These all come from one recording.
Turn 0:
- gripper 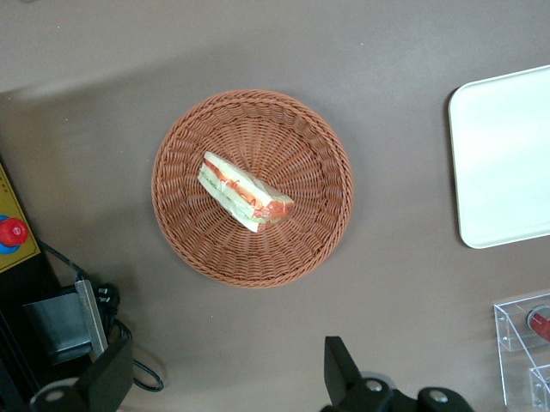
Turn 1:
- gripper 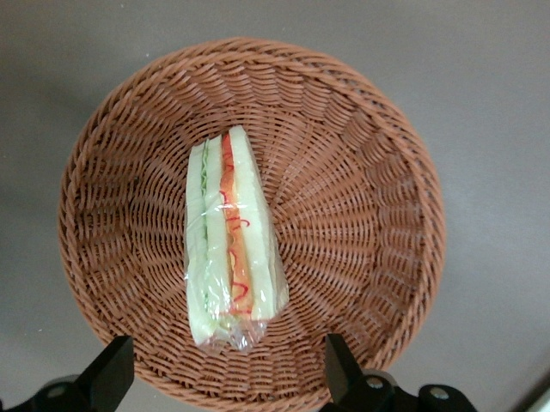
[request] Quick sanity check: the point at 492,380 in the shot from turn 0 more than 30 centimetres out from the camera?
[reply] yep
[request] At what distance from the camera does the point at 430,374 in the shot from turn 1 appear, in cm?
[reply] approx. 32.2 centimetres
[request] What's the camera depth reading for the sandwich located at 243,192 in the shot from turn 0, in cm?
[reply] approx. 42.9 centimetres
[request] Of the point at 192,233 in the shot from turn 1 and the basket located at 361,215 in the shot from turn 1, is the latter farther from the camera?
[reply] yep
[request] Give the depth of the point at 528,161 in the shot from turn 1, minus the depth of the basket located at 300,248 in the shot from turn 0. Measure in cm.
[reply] -25.3 centimetres
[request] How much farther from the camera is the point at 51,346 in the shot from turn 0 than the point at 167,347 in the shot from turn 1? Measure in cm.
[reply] 23.8 centimetres
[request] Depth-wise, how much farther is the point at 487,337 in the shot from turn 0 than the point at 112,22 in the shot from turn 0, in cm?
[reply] approx. 11.9 centimetres
